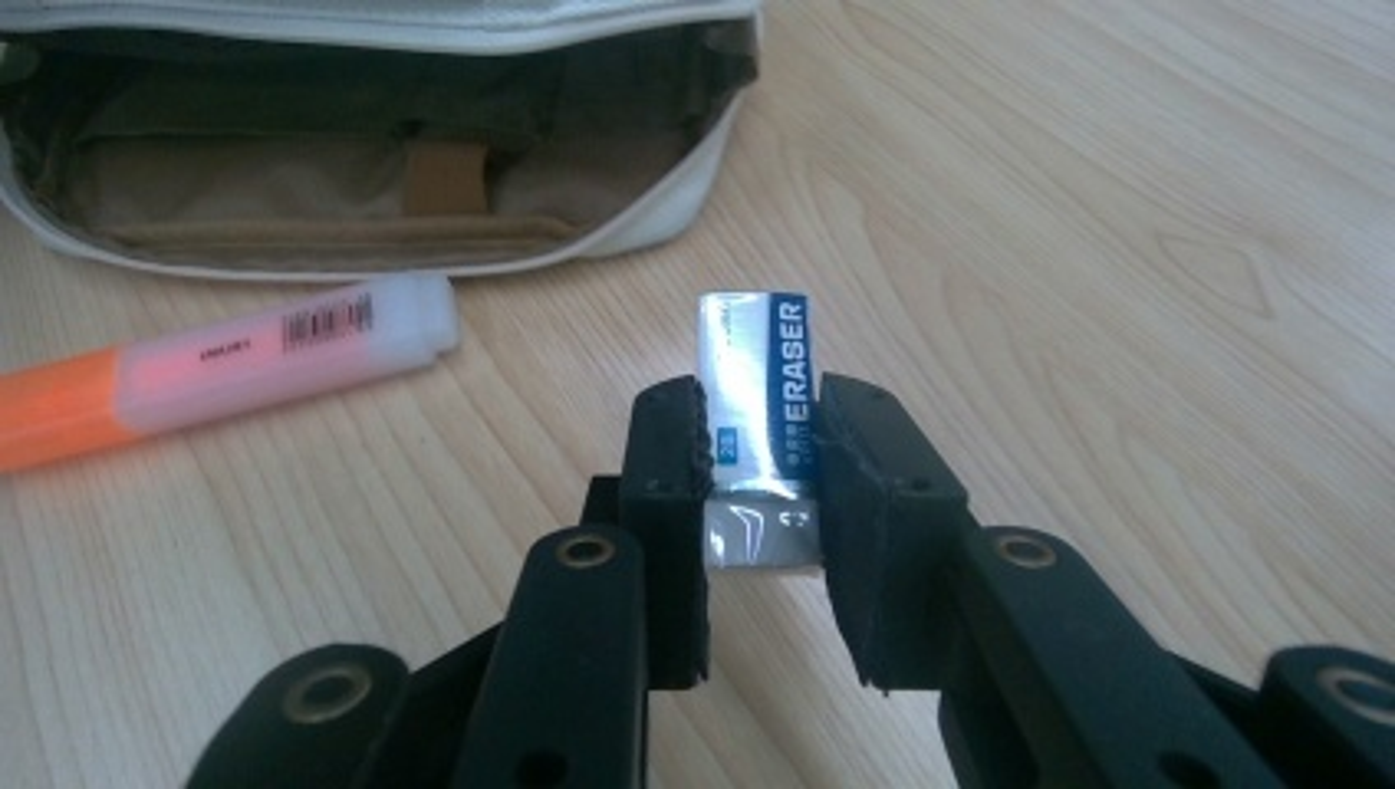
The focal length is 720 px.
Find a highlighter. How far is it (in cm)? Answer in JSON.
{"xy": [370, 330], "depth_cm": 17.2}
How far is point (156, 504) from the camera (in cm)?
17.2
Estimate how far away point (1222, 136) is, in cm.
19.4
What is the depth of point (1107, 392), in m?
0.163
